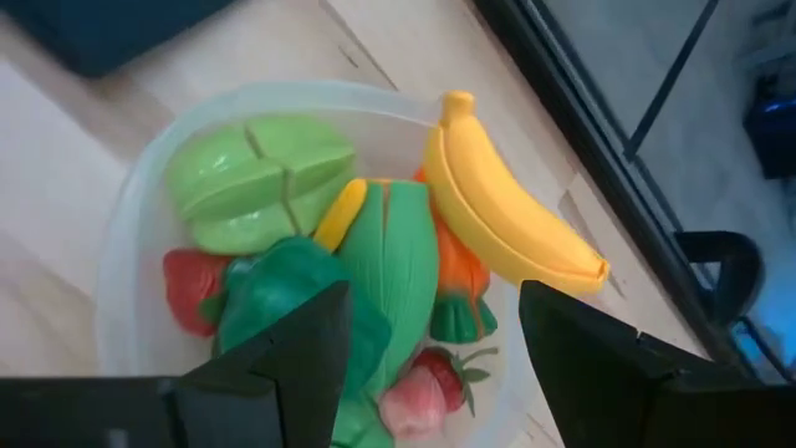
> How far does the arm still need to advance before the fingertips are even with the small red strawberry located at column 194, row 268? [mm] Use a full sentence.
Along where the gripper points, the separation between its tips and the small red strawberry located at column 194, row 268 is 33 mm.
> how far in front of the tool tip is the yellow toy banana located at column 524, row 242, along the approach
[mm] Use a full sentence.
The along-axis distance from the fingertips to the yellow toy banana located at column 524, row 242 works out to 50 mm.
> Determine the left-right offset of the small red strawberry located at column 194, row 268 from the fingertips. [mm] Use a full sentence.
The left-right offset of the small red strawberry located at column 194, row 268 with respect to the end effector is 83 mm left.
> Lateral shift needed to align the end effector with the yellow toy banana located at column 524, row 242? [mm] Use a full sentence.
The lateral move that lines the hand up with the yellow toy banana located at column 524, row 242 is 38 mm right.
